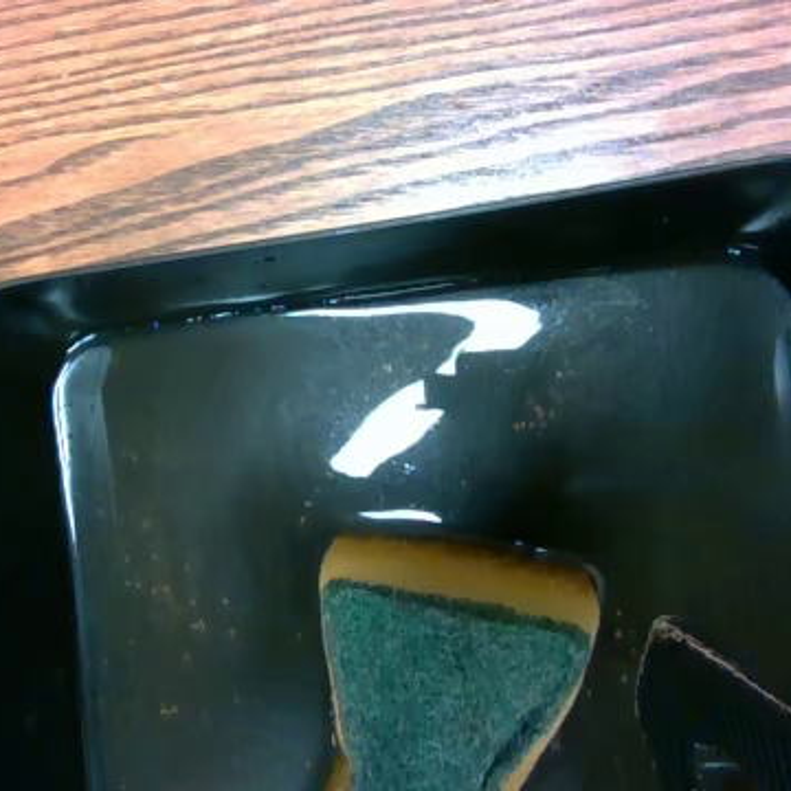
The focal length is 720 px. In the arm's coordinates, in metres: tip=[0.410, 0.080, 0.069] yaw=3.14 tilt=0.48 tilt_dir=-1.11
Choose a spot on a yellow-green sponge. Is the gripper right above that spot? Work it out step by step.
Yellow-green sponge: at (453, 658)
Where the gripper would land: (353, 563)
Error right in the image ≈ 0.020 m
Error up in the image ≈ -0.015 m
Image right, in the arm's axes = (cos(yaw), sin(yaw)) = (cos(3.14), sin(3.14)) = (-1.000, 0.002)
Image up, in the arm's axes = (-sin(yaw), cos(yaw)) = (-0.002, -1.000)
Move = error right · image right + error up · image up = 0.020 · (-1.000, 0.002) + (-0.015) · (-0.002, -1.000) = (-0.020, 0.015) m
Goal = tip + move = (0.410, 0.080) + (-0.020, 0.015) = (0.390, 0.095) m
Length of the move = √((-0.020)² + 0.015²) = 0.025 m
Lined up (within 0.02 m)? 0.025 ≥ 0.02, so no
